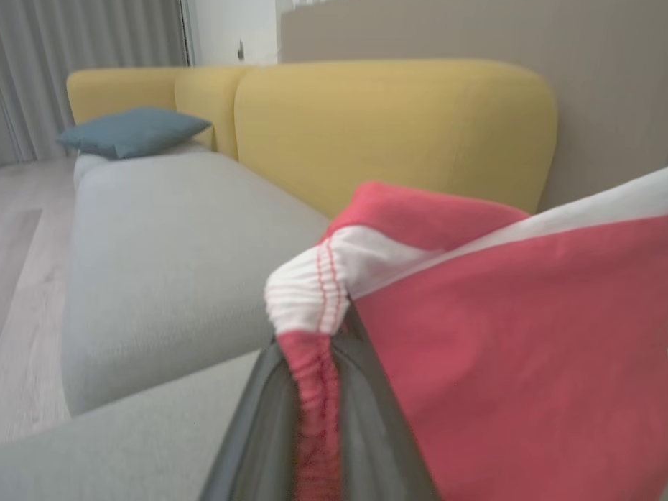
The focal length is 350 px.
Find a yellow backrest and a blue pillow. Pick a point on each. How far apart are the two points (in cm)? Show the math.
Yellow backrest: at (440, 126), depth ≈ 57.7 cm
Blue pillow: at (133, 133), depth ≈ 138.7 cm
Difference in the image plane ≈ 97.2 cm
Depth difference = 138.7 - 57.7 = 81.0 cm
Total distance = √(difference in the image plane² + depth difference²) = √(97.2² + 81.0²) = 126.5 cm
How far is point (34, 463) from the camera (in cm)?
29.1
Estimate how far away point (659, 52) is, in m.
0.53
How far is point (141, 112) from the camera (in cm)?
156.6
